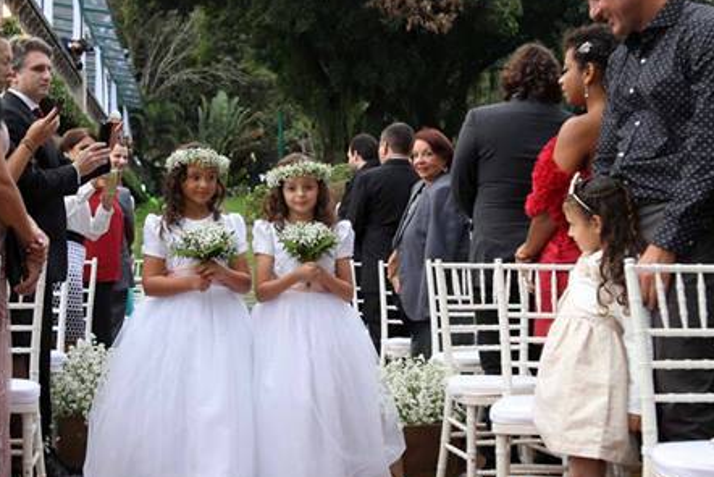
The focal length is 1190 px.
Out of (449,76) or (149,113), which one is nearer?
(449,76)

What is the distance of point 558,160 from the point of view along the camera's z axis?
438cm

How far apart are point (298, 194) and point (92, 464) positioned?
1.47 metres

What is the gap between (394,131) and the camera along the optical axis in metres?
7.42

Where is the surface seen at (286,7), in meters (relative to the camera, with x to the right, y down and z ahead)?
(-1.28, -4.19, 21.41)

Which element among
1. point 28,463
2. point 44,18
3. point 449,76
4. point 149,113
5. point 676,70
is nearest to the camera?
point 676,70

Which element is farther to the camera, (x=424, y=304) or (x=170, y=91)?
(x=170, y=91)

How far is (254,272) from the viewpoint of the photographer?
5290 mm

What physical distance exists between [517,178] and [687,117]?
166cm

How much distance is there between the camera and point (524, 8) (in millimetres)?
22777

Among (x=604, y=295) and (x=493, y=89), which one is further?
(x=493, y=89)

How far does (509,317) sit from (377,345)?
3165 millimetres

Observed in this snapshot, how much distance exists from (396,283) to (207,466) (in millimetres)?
2229

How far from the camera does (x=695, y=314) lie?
363 centimetres

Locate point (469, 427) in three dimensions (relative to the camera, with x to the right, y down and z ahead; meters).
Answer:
(0.44, 0.75, 4.84)

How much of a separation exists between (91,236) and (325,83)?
17.2 metres

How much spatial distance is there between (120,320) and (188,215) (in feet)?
8.60

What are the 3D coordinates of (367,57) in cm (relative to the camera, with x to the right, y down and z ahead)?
(18, -339, 2233)

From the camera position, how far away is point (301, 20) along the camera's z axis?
21.5 meters

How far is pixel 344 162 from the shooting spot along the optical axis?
22461 mm

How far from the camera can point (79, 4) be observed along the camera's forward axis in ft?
71.4

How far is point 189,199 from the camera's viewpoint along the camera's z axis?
17.0 ft

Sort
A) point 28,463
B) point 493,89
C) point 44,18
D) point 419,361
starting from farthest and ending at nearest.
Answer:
1. point 493,89
2. point 44,18
3. point 419,361
4. point 28,463
